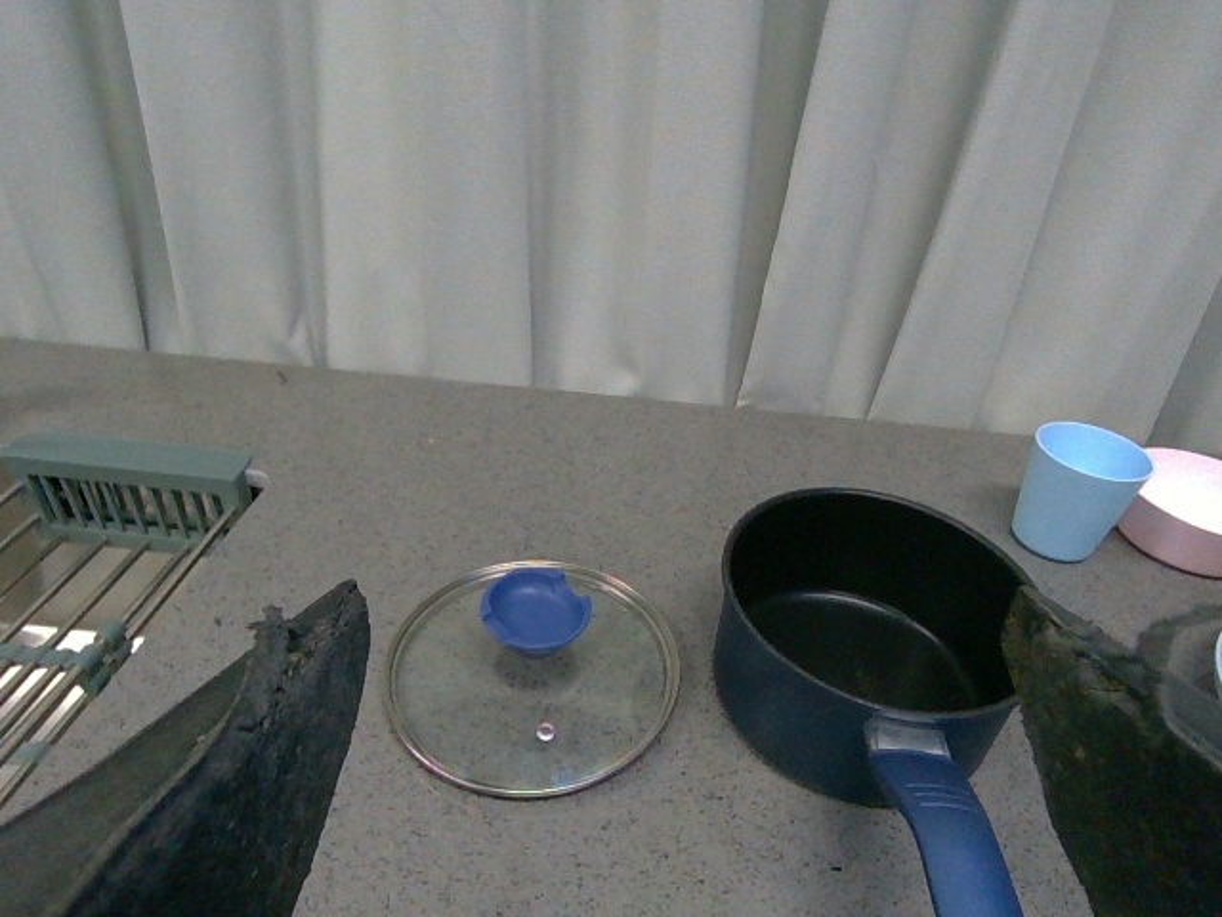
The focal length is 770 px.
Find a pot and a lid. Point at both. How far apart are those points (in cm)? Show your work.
Pot: pixel (860, 663), depth ≈ 45.9 cm
Lid: pixel (503, 721), depth ≈ 41.4 cm
Offset in the image plane ≈ 21.0 cm
Depth offset = 45.9 - 41.4 = 4.5 cm
Straight-line distance = sqrt(offset in the image plane^2 + depth offset^2) = sqrt(21.0^2 + 4.5^2) = 21.5 cm
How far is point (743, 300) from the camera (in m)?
0.676
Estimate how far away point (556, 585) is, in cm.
43.1
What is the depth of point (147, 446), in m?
0.615
